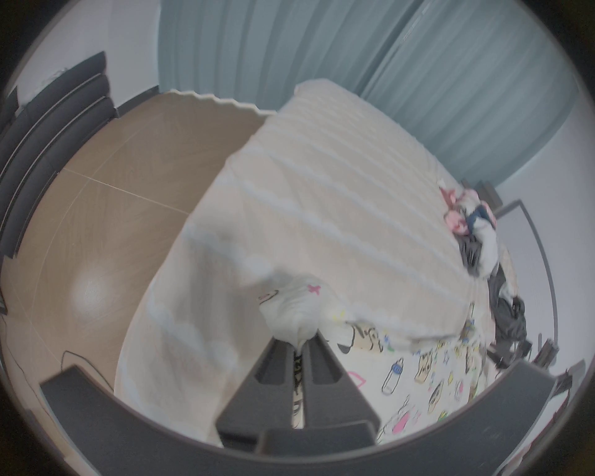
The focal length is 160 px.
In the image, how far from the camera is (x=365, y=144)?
34.8 centimetres

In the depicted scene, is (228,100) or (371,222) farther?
(228,100)

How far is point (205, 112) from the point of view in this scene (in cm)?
85.7

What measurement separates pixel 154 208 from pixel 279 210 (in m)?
0.648

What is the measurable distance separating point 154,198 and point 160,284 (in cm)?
65.7

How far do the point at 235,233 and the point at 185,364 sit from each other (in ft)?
0.399

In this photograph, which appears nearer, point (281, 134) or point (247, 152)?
point (247, 152)

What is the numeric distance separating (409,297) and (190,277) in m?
0.261

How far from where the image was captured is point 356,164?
28.1 centimetres

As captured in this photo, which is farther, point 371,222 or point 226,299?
point 371,222

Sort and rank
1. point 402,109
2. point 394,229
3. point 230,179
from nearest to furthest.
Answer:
1. point 230,179
2. point 394,229
3. point 402,109

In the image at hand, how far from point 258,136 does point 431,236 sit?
1.273 feet

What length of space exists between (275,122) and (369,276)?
31.6 centimetres

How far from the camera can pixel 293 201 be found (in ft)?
0.619

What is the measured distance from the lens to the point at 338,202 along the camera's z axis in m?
0.215

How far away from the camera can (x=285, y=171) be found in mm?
209

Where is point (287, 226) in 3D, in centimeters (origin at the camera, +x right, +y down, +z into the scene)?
(-1.1, -1.1, 17.1)

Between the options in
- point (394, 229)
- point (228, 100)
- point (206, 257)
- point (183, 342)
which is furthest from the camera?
point (228, 100)

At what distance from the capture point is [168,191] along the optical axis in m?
0.558

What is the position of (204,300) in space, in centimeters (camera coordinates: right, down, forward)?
(-7.5, 5.1, 11.5)

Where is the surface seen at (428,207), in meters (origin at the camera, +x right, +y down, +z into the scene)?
(0.332, -0.078, 0.336)

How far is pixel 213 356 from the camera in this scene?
97mm

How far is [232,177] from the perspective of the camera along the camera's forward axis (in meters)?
0.183
